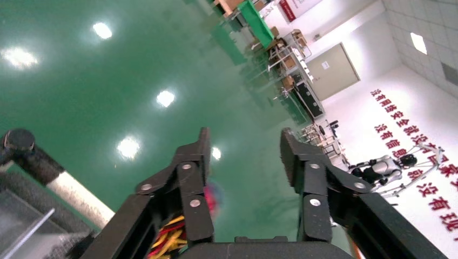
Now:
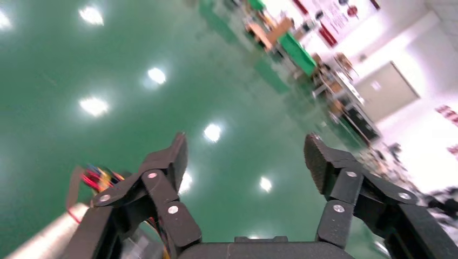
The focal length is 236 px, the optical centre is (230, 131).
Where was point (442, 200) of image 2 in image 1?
[363, 170]
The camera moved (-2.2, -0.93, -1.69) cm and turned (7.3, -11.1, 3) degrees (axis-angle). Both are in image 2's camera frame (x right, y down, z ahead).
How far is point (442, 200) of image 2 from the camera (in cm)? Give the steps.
Match in image 1: (363, 170)
Lens distortion: small
Corrected for the turn = (363, 170) rotated by (-7.3, 11.1, -3) degrees = (441, 200)
Parallax in x = 441 - 442 = -1 px, too small to triangulate
Depth ~ 352.9 cm
